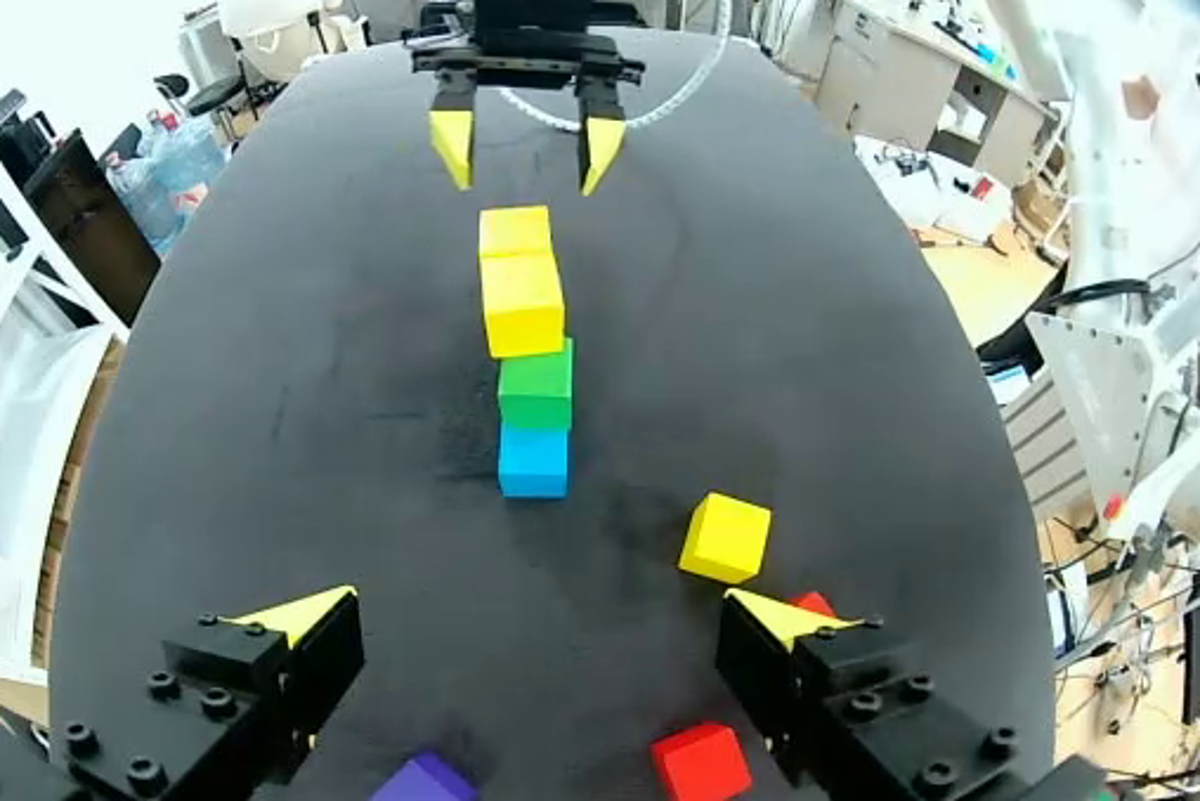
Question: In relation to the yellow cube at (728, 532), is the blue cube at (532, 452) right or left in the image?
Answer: left

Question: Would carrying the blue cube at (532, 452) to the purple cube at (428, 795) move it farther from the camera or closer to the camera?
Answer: closer

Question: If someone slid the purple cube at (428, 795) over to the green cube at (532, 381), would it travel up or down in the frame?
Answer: up

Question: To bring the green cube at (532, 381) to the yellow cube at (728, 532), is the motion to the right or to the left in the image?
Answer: right

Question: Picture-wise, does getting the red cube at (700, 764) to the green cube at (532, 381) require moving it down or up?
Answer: up

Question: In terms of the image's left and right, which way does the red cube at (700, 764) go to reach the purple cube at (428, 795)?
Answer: left

